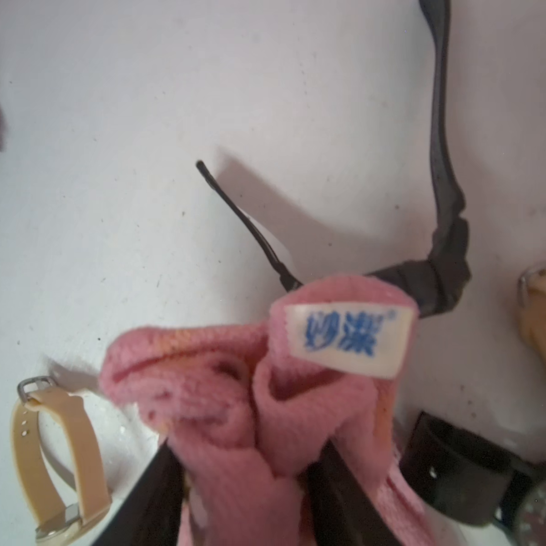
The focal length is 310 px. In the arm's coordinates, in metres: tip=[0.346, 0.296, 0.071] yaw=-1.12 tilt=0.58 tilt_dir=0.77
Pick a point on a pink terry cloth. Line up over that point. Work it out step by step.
Pink terry cloth: at (250, 408)
Going straight down, the gripper lands at: (273, 394)
Gap right in the picture ≈ 0.004 m
Gap up in the picture ≈ 0.018 m (measured parallel to the ground, though from here the point appears below the landing spot)
Picture right, in the arm's axes = (cos(yaw), sin(yaw)) = (cos(-1.12), sin(-1.12)) = (0.436, -0.900)
Picture up, in the arm's axes = (-sin(yaw), cos(yaw)) = (0.900, 0.436)
Move = gap right · picture right + gap up · picture up = 0.004 · (0.436, -0.900) + 0.018 · (0.900, 0.436) = (0.018, 0.004) m
Target = tip + move = (0.346, 0.296) + (0.018, 0.004) = (0.364, 0.300) m
Length of the move = √(0.018² + 0.004²) = 0.018 m
Already lined up (within 0.02 m)? 0.018 < 0.02, so yes
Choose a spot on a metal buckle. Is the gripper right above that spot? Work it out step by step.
Metal buckle: at (543, 268)
Going straight down, the gripper lands at: (273, 394)
Gap right in the picture ≈ 0.102 m
Gap up in the picture ≈ 0.055 m
Picture right, in the arm's axes = (cos(yaw), sin(yaw)) = (cos(-1.12), sin(-1.12)) = (0.436, -0.900)
Picture up, in the arm's axes = (-sin(yaw), cos(yaw)) = (0.900, 0.436)
Move = gap right · picture right + gap up · picture up = 0.102 · (0.436, -0.900) + 0.055 · (0.900, 0.436) = (0.094, -0.068) m
Target = tip + move = (0.346, 0.296) + (0.094, -0.068) = (0.440, 0.228) m
Length of the move = √(0.094² + (-0.068)²) = 0.116 m
Lined up (within 0.02 m)? 0.116 ≥ 0.02, so no
